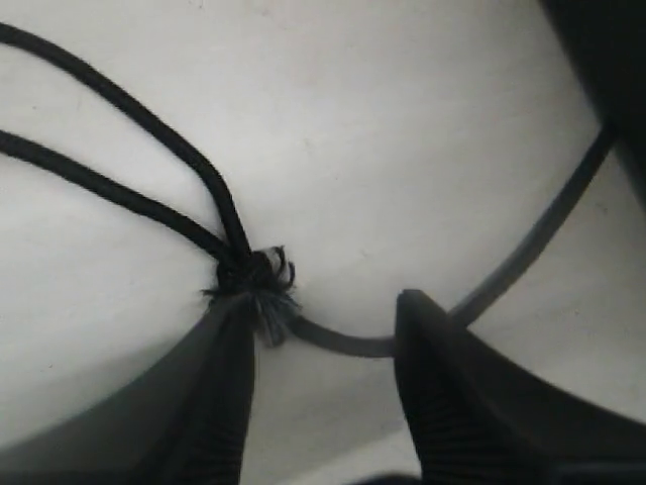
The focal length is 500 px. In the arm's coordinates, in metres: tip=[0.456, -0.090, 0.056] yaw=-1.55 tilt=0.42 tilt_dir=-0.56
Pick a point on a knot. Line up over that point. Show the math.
Knot: at (257, 278)
Going straight down, the gripper lands at: (280, 301)
Gap right in the picture: about -0.009 m
Gap up in the picture: about 0.009 m
Picture right, in the arm's axes = (cos(yaw), sin(yaw)) = (cos(-1.55), sin(-1.55)) = (0.021, -1.000)
Picture up, in the arm's axes = (-sin(yaw), cos(yaw)) = (1.000, 0.021)
Move = gap right * picture right + gap up * picture up = -0.009 * (0.021, -1.000) + 0.009 * (1.000, 0.021) = (0.009, 0.009) m
Target = tip + move = (0.456, -0.090) + (0.009, 0.009) = (0.465, -0.081) m
Length of the move = sqrt(0.009^2 + 0.009^2) = 0.013 m
Already lined up (within 0.02 m)? 0.013 < 0.02, so yes
